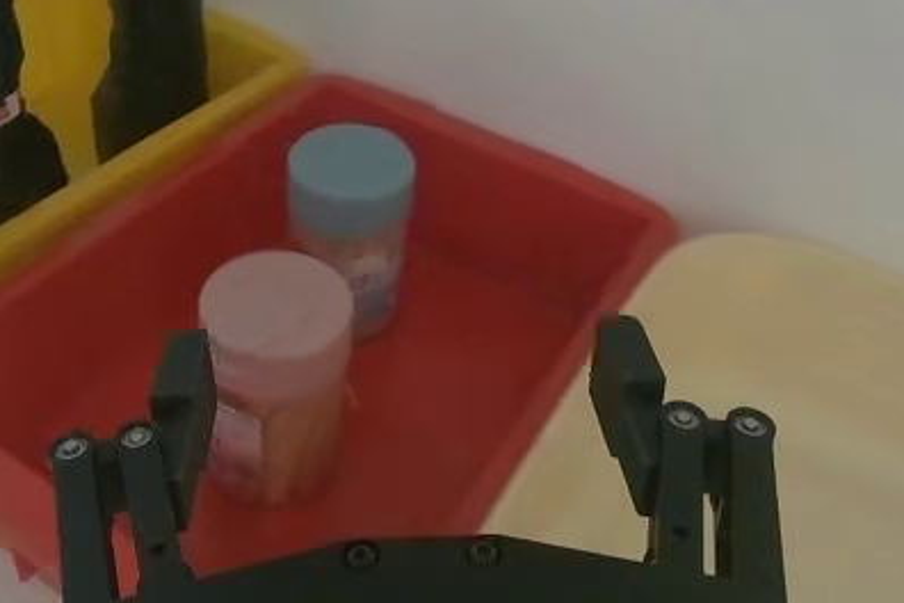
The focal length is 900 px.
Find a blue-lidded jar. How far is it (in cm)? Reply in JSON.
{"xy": [350, 172], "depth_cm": 34.2}
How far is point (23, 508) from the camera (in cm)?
24.2
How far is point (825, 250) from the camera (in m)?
0.33
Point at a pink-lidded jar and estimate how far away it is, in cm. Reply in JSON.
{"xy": [275, 307], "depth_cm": 28.4}
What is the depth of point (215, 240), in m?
0.38
